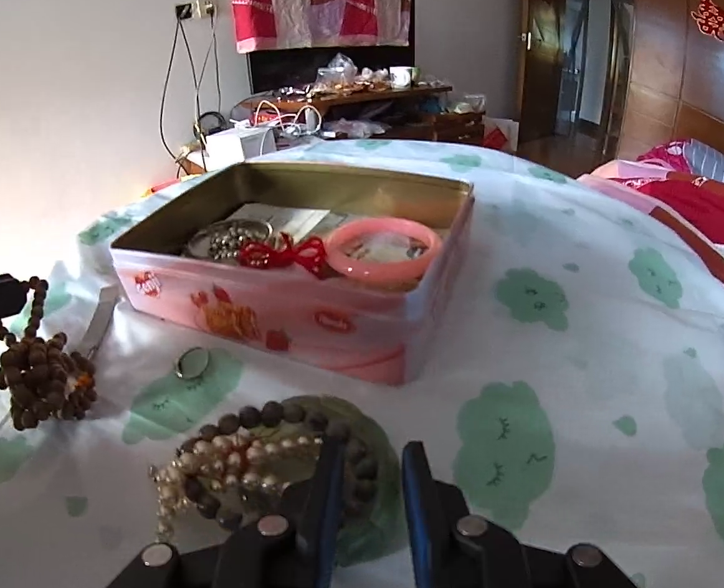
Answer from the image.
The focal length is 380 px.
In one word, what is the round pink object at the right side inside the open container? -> Bangle
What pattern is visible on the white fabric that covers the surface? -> The fabric has green cloud shapes, some with sleepy faces, and small green drops.
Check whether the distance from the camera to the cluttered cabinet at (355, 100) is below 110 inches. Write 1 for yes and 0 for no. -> 1
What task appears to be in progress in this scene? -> A gripper appears to be sorting jewelry on a bed, possibly into or out of a tin.
